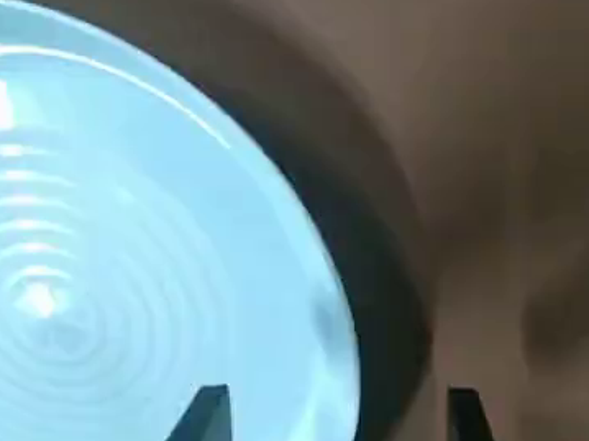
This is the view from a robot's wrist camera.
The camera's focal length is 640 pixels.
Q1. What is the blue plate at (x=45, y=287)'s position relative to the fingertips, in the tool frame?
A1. left 0.087 m; up 0.023 m; forward 0.029 m

